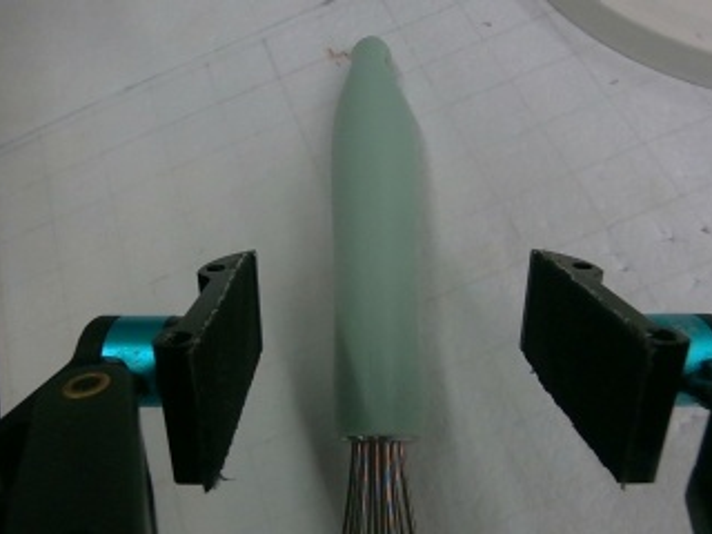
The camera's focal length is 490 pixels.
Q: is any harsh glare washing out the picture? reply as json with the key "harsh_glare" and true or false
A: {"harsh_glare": false}
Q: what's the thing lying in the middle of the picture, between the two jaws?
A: a whisk with a green handle
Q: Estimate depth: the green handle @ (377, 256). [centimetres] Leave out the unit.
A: 11.7
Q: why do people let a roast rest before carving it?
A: resting helps the meat hold on to its juices when it's cut.
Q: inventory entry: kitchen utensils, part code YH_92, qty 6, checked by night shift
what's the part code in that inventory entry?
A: YH_92
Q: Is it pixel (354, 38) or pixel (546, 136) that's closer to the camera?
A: pixel (546, 136)
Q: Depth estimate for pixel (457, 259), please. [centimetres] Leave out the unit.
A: 14.6
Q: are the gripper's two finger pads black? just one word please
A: yes
